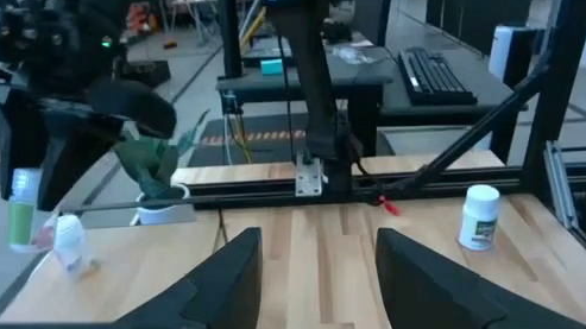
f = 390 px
What is the depth value of the surface at (196, 235)? [cm] No need to be exact. Tell me briefly.
Answer:
Approximately 45 centimeters.
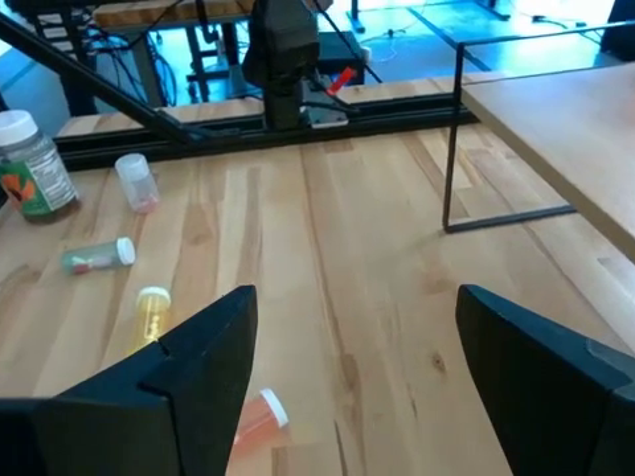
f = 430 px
What is the depth value of the surface at (421, 115)? [cm] No need to be exact. Tell me briefly.
Answer:
Approximately 59 centimeters.
